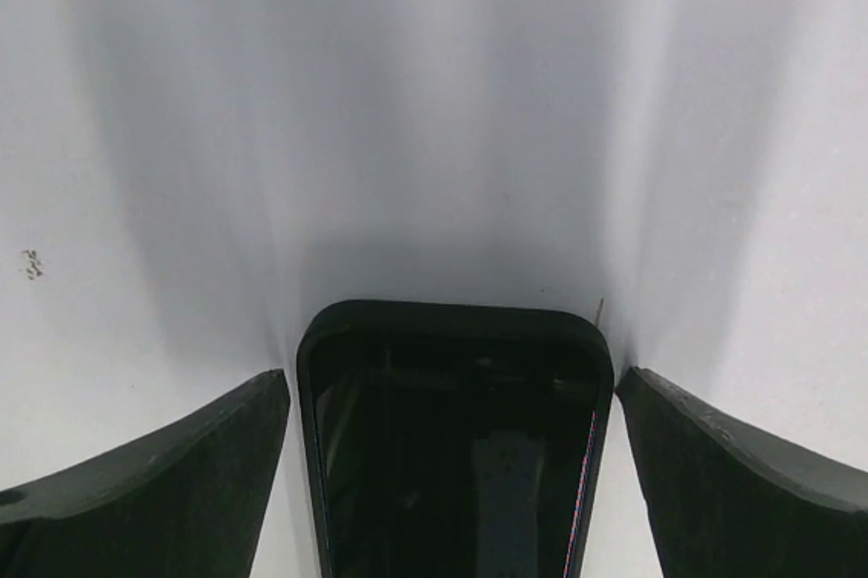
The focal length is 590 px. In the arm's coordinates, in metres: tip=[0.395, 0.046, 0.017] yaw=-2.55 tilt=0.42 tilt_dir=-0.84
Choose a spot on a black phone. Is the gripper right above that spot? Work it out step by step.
Black phone: pixel (454, 418)
Where the gripper would land: (459, 374)
Gap right in the picture ~ 0.000 m
Gap up in the picture ~ -0.006 m
Picture right, in the arm's axes = (cos(yaw), sin(yaw)) = (cos(-2.55), sin(-2.55)) = (-0.830, -0.558)
Picture up, in the arm's axes = (-sin(yaw), cos(yaw)) = (0.558, -0.830)
Move = gap right * picture right + gap up * picture up = 0.000 * (-0.830, -0.558) + (-0.006) * (0.558, -0.830) = (-0.003, 0.005) m
Goal = tip + move = (0.395, 0.046) + (-0.003, 0.005) = (0.392, 0.051) m
Length of the move = sqrt((-0.003)**2 + 0.005**2) = 0.006 m
Lined up (within 0.02 m)? 0.006 < 0.02, so yes
